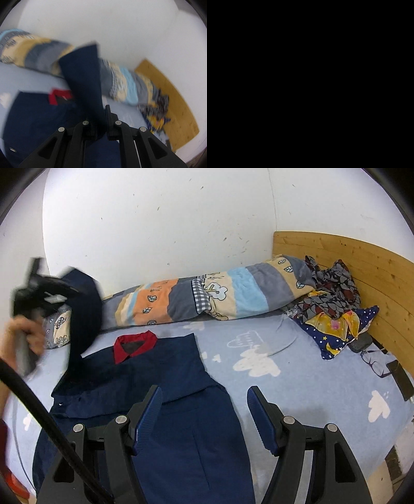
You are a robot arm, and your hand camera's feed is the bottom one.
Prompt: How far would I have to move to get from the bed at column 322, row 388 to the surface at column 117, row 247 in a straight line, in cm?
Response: 132.6cm

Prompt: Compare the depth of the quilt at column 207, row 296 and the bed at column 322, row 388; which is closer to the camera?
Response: The bed

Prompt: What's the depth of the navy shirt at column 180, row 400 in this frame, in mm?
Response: 336mm

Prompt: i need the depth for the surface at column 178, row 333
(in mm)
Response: 594mm

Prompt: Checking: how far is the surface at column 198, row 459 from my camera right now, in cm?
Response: 22.4cm

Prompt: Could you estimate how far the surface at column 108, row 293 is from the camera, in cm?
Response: 102.2cm

